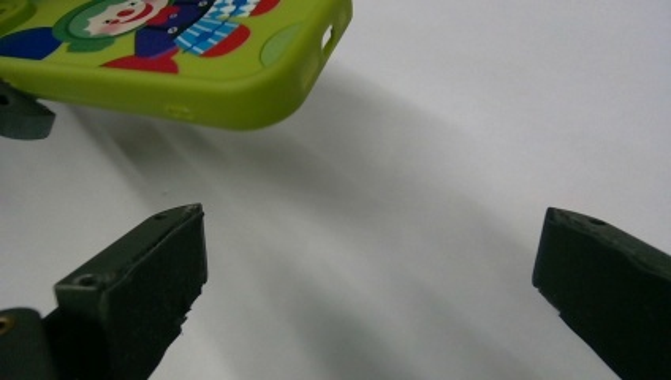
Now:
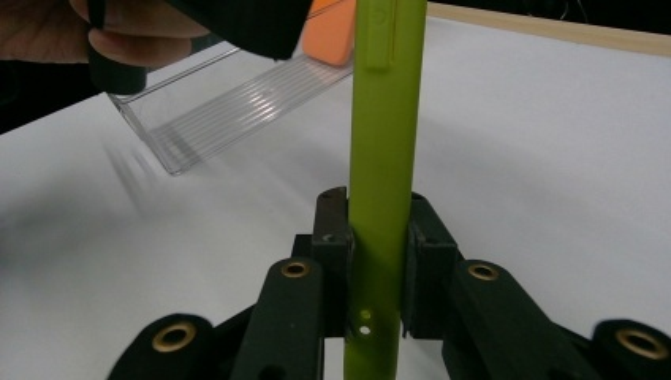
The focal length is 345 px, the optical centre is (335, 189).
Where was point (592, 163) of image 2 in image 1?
[515, 37]
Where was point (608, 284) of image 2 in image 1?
[510, 147]
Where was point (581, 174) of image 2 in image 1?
[502, 48]
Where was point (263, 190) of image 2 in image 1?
hidden
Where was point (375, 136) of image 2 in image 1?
moved
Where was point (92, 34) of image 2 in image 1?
out of view
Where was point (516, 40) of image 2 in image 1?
out of view
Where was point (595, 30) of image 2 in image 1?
out of view
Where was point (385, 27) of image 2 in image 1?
moved
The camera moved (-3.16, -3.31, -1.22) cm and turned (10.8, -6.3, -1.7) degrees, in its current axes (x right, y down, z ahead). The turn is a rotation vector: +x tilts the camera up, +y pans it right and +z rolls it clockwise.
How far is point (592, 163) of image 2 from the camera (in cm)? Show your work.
Same point in image 1: (515, 37)
Lens distortion: small
With the camera's turn undone = (515, 37) rotated by (-10.8, 6.3, 1.7) degrees = (557, 108)
Parallax in y = 108 - 163 = -55 px
Pixels from centre = 108 - 189 = -81 px
Depth = (focal length * move down - pixels from centre * move ahead) / parallax = (345 * (-3.31) - (-81) * (-1.22)) / (-55) = (-1141.95 - 98.82) / (-55) = -1240.77 / (-55) = 22.6 cm
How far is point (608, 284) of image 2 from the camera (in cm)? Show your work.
Same point in image 1: (510, 147)
Lens distortion: small
With the camera's turn undone = (510, 147) rotated by (-10.8, 6.3, 1.7) degrees = (560, 218)
Parallax in y = 218 - 284 = -66 px
Pixels from centre = 218 - 189 = 29 px
Depth = (focal length * move down - pixels from centre * move ahead) / parallax = (345 * (-3.31) - 29 * (-1.22)) / (-66) = (-1141.95 - (-35.38)) / (-66) = -1106.57 / (-66) = 16.8 cm
